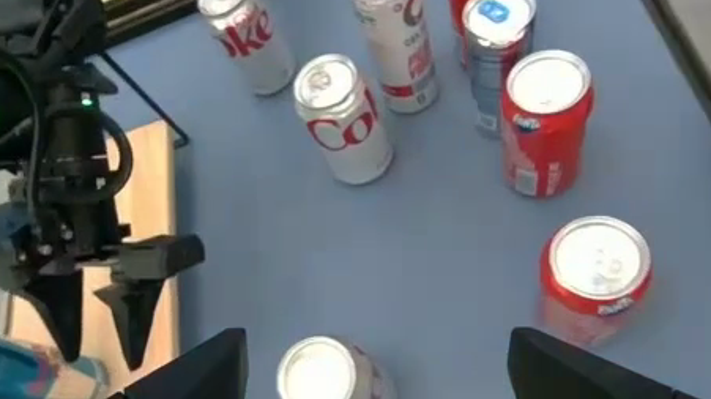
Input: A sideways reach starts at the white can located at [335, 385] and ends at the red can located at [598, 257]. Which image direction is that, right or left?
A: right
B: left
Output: A
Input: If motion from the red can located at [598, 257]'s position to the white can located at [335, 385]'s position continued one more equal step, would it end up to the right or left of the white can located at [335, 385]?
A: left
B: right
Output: A
